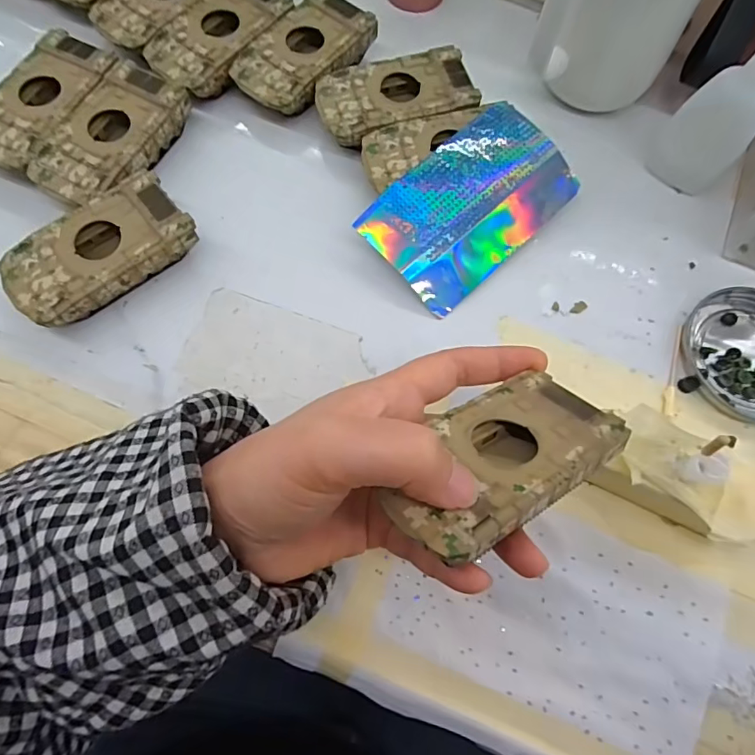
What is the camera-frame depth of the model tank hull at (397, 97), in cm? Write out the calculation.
Edges: (321, 118), (465, 67)
Physical size parallel to the image plane: about 9.8 cm
Size in pixels = sqrt((465 - 321)^2 + (118 - 67)^2) = 153 px
Focal length: about 490 px
Depth = focal length * physical size / size in pixels = 490 * 9.8 / 153 = 31.4 cm
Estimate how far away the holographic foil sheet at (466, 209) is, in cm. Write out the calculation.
Edges: (395, 270), (544, 133)
Physical size parallel to the image plane: about 11.9 cm
Size in pixels = sqrt((544 - 395)^2 + (270 - 133)^2) = 202 px
Depth = focal length * physical size / size in pixels = 490 * 11.9 / 202 = 28.9 cm
